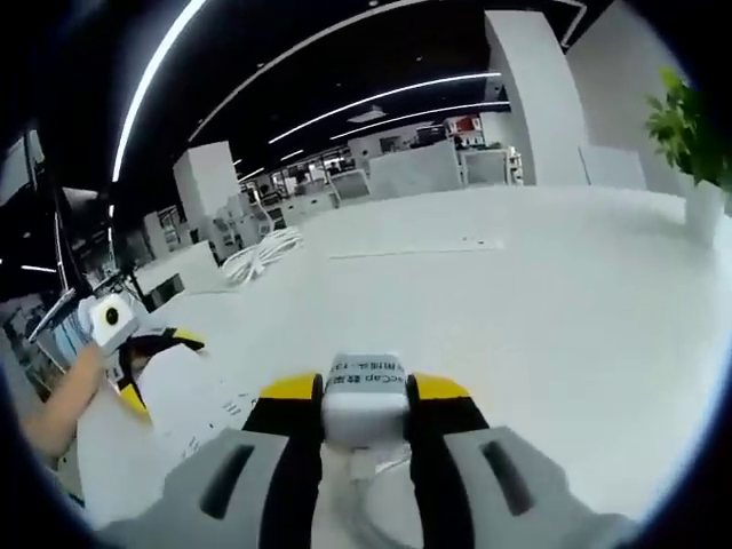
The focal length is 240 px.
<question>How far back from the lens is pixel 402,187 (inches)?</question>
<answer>Around 45.6 inches.</answer>
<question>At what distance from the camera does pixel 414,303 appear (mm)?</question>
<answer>248 millimetres.</answer>
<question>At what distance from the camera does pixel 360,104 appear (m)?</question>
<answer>The camera is 4.038 metres from pixel 360,104.</answer>
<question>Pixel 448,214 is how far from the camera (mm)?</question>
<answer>Approximately 539 millimetres.</answer>
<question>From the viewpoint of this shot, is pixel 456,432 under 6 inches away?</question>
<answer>Yes.</answer>
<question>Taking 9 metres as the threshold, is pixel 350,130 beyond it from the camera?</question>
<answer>No.</answer>
